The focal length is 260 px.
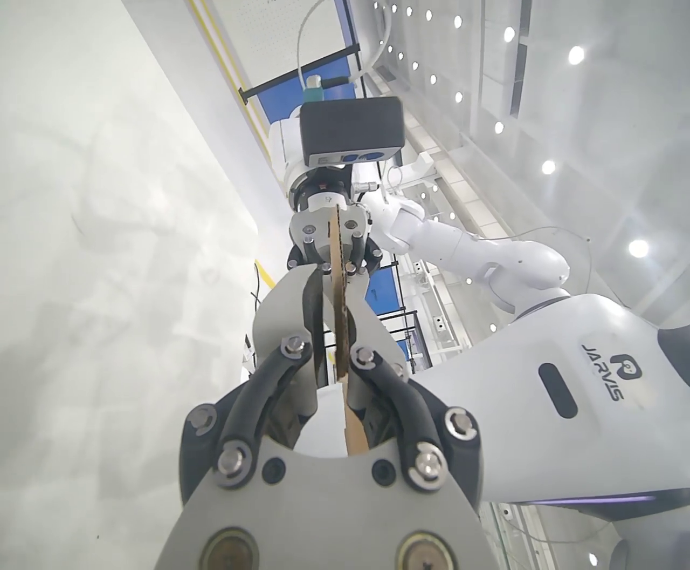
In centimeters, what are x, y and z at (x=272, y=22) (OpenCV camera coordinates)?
(-48.3, -225.9, 203.3)

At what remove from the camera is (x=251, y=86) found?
245.8 centimetres

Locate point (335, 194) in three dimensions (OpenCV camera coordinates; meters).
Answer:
(0.005, -0.092, 0.250)

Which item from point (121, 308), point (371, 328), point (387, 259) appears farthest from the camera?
point (387, 259)

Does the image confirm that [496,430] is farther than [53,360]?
Yes

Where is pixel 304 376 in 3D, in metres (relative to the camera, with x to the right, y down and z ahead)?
(-0.009, 0.029, 0.087)

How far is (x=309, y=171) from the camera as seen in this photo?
25.9cm

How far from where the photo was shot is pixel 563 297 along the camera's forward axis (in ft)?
1.38

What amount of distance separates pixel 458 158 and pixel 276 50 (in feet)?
14.52

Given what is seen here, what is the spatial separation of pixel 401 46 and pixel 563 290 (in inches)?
296.65

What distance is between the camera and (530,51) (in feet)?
10.44

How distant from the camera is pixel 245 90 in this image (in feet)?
8.16

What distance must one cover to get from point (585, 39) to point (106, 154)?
15.638ft

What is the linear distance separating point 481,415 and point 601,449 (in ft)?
0.45

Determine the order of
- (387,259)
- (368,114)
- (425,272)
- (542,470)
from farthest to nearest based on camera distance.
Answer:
1. (425,272)
2. (387,259)
3. (542,470)
4. (368,114)

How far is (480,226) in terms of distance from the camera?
4737 mm

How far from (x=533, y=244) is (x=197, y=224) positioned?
0.61 meters

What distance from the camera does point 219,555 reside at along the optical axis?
0.04 m

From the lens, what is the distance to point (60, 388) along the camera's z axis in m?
0.18

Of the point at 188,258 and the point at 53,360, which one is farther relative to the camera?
the point at 188,258

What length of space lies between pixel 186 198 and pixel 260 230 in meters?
1.85

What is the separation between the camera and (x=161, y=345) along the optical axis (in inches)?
11.55

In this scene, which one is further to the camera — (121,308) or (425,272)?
(425,272)
